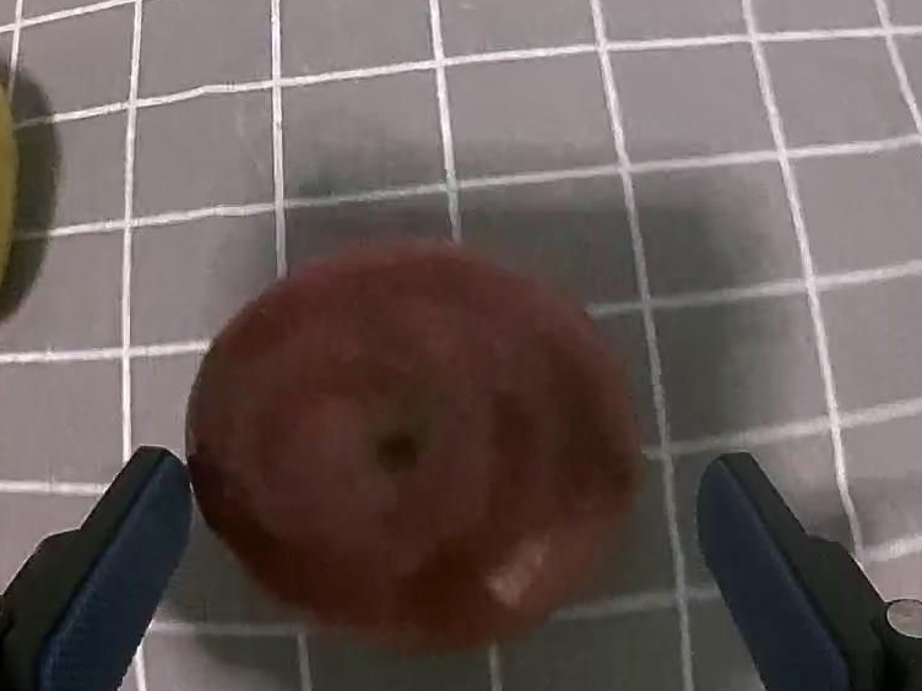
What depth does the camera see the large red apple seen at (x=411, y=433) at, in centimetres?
9.6
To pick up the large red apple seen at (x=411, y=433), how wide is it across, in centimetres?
6.6
